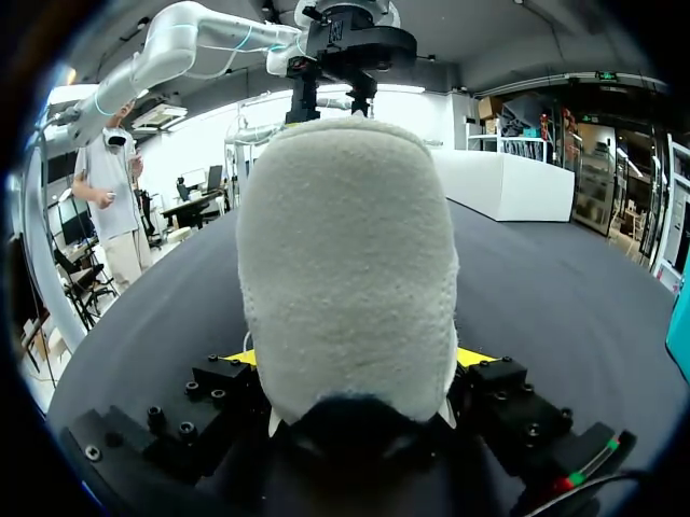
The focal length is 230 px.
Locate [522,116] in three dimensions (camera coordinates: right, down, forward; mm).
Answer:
(2319, -2136, 2101)

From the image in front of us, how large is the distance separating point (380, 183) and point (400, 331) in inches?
1.55

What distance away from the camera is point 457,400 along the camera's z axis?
74mm

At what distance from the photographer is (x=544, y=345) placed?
0.120 metres

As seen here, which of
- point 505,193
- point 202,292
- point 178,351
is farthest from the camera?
point 505,193

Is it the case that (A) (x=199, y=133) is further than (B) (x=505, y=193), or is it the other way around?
(A) (x=199, y=133)

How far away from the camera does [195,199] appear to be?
1421 mm

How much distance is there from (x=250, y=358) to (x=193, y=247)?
1.271 feet

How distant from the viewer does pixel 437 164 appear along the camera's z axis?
615 millimetres

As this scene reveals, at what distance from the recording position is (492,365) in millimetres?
71

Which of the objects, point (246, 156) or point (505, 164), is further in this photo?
point (246, 156)

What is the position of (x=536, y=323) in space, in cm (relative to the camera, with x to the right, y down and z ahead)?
(14.4, 4.8, 14.1)

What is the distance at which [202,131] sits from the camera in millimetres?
3409

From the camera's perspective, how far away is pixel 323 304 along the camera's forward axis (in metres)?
0.057

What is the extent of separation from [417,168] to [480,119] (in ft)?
17.566

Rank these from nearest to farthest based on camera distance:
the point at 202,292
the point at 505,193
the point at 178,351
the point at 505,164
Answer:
1. the point at 178,351
2. the point at 202,292
3. the point at 505,164
4. the point at 505,193

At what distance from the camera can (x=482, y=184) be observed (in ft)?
1.387

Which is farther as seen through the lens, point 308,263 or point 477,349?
point 477,349

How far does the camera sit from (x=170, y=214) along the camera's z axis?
1280 mm

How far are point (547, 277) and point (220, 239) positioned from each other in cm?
51.9

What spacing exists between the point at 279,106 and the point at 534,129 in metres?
4.497

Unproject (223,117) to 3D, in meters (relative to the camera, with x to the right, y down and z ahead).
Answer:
(-2.946, -3.158, 3.421)

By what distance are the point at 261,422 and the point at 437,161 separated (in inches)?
28.31
